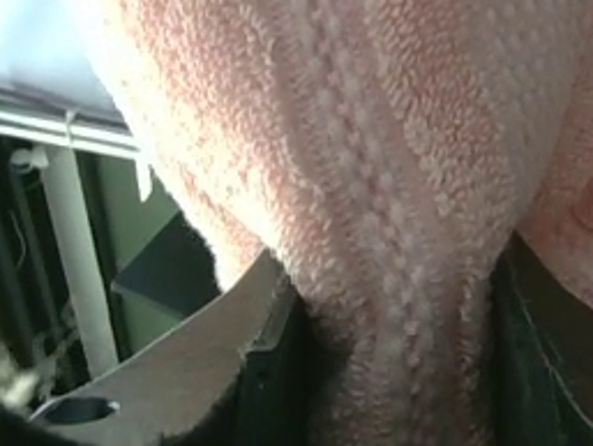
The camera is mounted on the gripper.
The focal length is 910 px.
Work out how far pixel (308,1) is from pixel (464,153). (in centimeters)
2.6cm
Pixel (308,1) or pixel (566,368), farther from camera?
pixel (308,1)
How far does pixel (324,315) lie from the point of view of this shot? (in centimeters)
11.2cm
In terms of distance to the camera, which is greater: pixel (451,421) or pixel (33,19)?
pixel (33,19)
